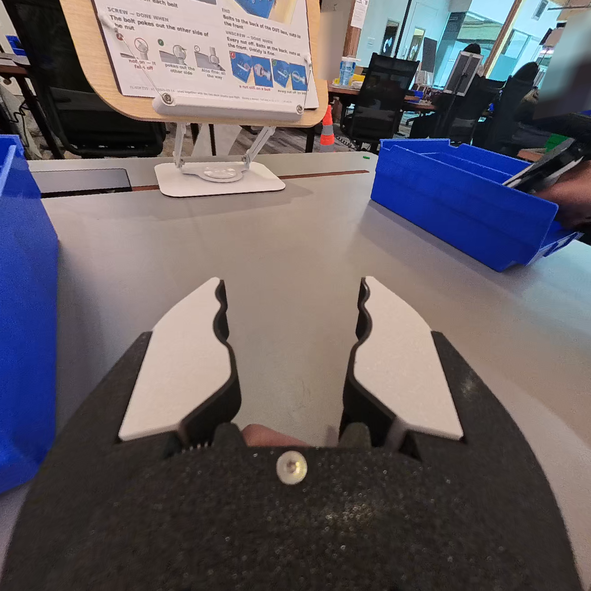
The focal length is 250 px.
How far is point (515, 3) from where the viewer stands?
4.866 m

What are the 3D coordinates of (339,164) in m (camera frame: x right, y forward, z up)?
(0.118, 0.657, 0.346)

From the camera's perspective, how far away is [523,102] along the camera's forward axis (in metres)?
0.314

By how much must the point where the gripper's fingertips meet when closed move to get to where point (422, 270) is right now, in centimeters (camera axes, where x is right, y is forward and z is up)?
(17.3, 19.1, 2.4)

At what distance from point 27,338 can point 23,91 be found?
2512 mm

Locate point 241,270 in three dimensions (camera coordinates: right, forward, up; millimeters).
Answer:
(-63, 290, 29)

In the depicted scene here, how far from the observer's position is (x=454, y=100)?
8.910 feet

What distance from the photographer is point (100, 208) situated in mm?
355

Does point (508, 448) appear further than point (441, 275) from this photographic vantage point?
No

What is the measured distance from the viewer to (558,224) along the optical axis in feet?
1.153

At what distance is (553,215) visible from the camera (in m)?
0.277

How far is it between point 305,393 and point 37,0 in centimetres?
179.0

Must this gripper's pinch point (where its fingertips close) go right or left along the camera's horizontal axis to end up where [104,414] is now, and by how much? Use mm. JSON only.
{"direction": "left", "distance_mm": 47}

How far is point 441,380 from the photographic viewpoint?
7.1cm

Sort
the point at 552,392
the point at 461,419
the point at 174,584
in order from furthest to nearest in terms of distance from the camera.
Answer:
1. the point at 552,392
2. the point at 461,419
3. the point at 174,584

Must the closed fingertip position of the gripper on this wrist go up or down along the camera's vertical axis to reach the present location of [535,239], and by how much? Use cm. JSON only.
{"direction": "up", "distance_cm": 5.8}

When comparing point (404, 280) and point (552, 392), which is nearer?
point (552, 392)

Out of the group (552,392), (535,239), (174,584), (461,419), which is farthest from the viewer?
(535,239)

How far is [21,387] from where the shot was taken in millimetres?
125

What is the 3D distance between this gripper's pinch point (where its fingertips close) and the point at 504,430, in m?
0.107

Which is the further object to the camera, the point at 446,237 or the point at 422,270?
the point at 446,237

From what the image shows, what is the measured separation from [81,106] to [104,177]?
134.9 centimetres

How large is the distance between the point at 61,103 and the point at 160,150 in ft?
1.464

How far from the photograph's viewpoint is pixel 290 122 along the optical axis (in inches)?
15.87

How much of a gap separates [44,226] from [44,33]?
5.139 ft

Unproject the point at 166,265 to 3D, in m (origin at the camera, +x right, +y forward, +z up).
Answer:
(-0.147, 0.282, 0.034)

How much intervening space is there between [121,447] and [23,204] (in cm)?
25.4
